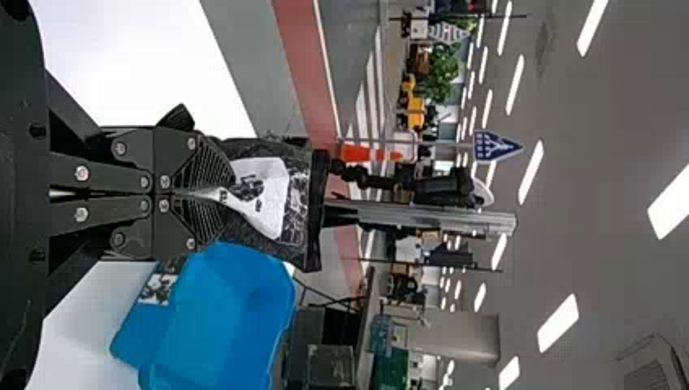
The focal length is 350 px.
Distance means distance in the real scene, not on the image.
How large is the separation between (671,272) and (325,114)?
118.44 inches

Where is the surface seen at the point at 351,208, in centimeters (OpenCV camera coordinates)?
(4.0, 8.9, 206.5)

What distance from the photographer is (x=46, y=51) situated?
28.6cm

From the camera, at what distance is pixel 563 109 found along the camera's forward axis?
4.46 metres

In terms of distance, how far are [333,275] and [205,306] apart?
4.00 meters

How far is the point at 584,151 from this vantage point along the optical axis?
380.5 cm

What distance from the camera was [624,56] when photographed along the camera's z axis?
10.280 feet

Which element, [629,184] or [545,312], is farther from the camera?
[545,312]

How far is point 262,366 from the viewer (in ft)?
1.92

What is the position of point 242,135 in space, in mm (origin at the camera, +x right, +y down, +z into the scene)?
(-172, -98, 595)

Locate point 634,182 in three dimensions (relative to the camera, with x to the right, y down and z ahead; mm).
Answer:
(2364, -89, 2842)

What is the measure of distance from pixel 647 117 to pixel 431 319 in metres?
5.25

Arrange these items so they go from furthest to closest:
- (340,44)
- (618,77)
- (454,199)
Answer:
(340,44) > (618,77) > (454,199)

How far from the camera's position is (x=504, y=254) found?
21.416 ft

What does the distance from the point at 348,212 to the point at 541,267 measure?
3.78 m

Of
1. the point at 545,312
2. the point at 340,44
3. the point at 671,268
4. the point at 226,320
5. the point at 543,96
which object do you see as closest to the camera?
the point at 226,320

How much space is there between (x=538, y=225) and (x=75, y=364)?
17.986 feet

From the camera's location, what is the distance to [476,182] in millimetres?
2001

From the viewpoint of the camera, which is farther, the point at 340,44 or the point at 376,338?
the point at 340,44

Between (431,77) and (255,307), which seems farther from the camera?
(431,77)

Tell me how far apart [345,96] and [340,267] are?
7.321ft

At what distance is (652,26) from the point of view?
9.097ft

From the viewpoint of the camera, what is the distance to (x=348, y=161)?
4.24m
